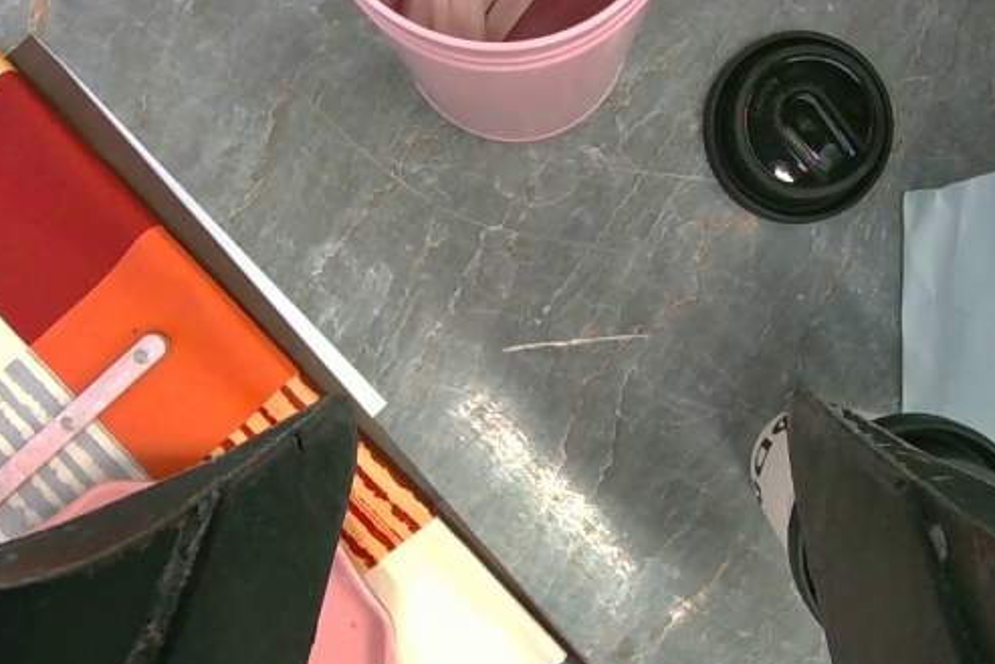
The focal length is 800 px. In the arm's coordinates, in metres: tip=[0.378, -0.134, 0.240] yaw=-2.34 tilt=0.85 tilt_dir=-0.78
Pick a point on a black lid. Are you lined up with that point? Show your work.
Black lid: at (798, 132)
Spot straight below the gripper: (571, 334)
Gap right in the picture ≈ 0.104 m
Gap up in the picture ≈ 0.092 m
Picture right, in the arm's axes = (cos(yaw), sin(yaw)) = (cos(-2.34), sin(-2.34)) = (-0.696, -0.718)
Picture up, in the arm's axes = (-sin(yaw), cos(yaw)) = (0.718, -0.696)
Move = gap right × picture right + gap up × picture up = 0.104 × (-0.696, -0.718) + 0.092 × (0.718, -0.696) = (-0.006, -0.139) m
New position = tip + move = (0.378, -0.134) + (-0.006, -0.139) = (0.372, -0.273) m
Length of the move = √((-0.006)² + (-0.139)²) = 0.139 m
Lined up (within 0.02 m)? 0.139 ≥ 0.02, so no
